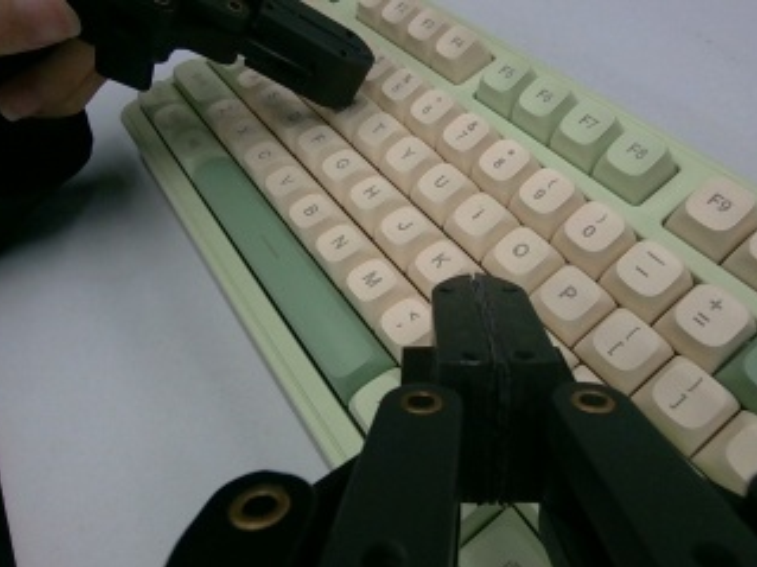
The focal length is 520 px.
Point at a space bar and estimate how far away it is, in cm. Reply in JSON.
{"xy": [340, 342], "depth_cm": 14.7}
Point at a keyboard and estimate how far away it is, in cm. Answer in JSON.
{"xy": [732, 297], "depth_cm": 12.6}
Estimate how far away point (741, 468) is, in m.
0.109
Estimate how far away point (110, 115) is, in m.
0.280
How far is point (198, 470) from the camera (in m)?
0.162
